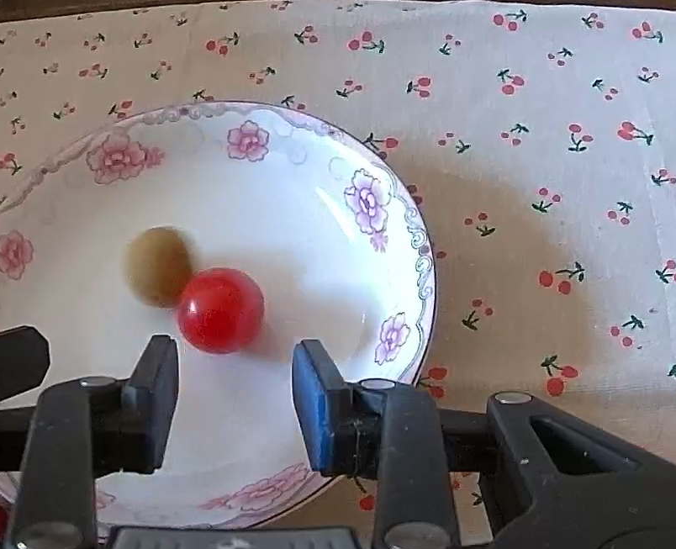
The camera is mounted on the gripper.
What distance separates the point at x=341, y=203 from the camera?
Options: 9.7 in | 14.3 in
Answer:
9.7 in
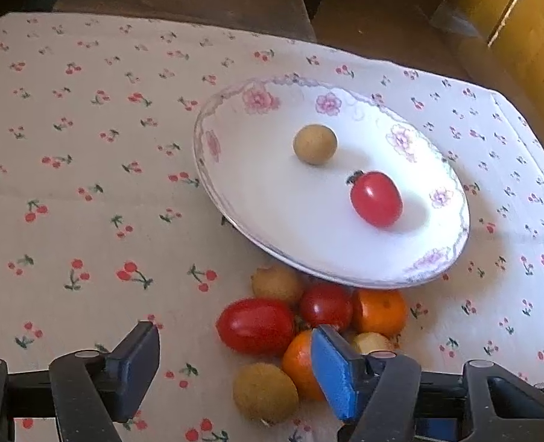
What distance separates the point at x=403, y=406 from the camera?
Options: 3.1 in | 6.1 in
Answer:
3.1 in
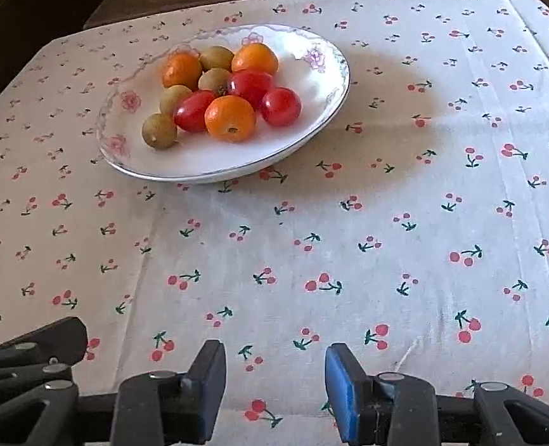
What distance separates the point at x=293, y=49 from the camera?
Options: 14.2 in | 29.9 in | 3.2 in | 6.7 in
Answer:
14.2 in
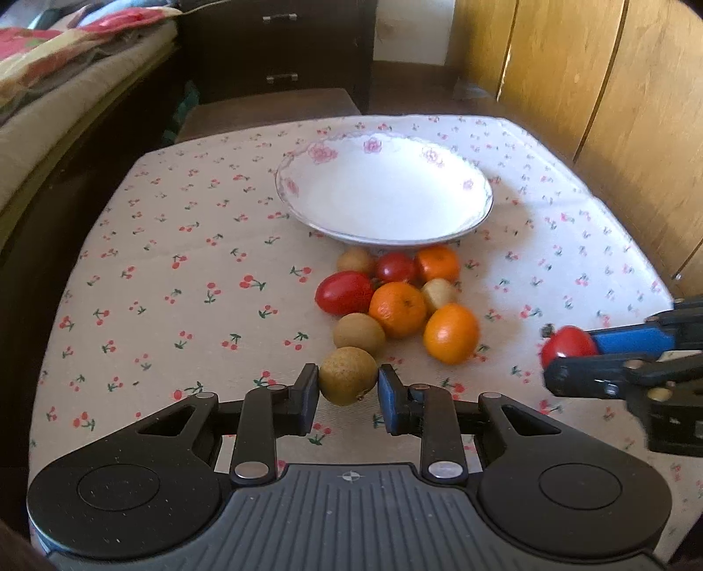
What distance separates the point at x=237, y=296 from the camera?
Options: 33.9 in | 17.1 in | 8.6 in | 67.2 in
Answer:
8.6 in
